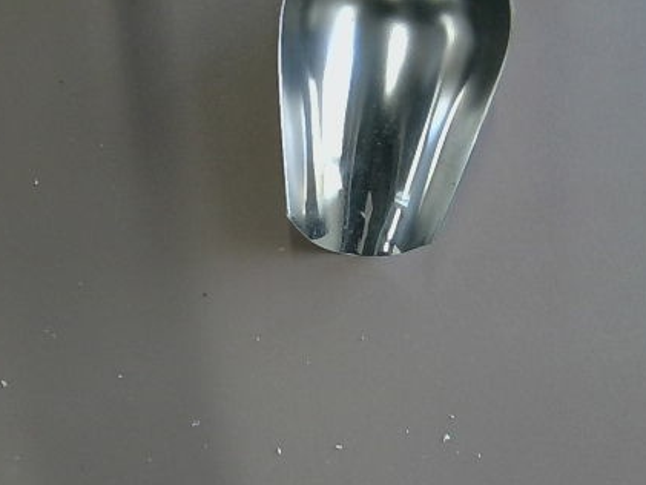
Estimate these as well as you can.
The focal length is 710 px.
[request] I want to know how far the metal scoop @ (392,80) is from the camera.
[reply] About 12.4 inches
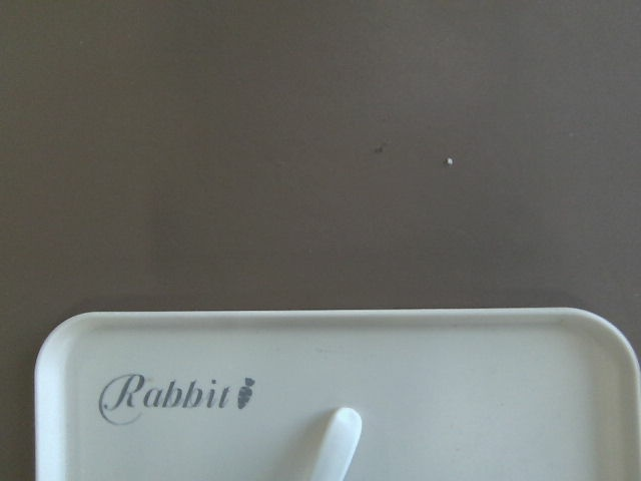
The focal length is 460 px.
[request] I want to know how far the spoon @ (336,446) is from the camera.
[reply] About 9.6 inches
